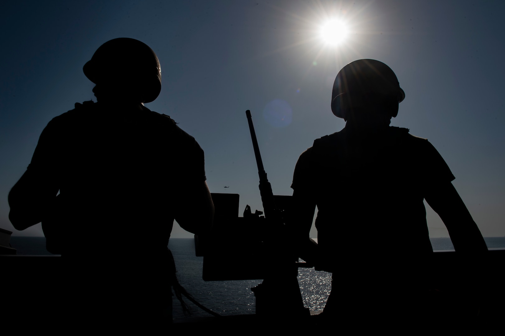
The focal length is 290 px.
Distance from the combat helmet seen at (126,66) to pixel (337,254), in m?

0.974 m

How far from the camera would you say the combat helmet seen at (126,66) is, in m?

1.014 m

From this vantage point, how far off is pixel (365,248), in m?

0.936 m

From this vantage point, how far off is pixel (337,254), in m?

0.997 m

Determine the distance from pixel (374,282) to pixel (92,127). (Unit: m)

0.981 m

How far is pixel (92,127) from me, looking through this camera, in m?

0.872 m

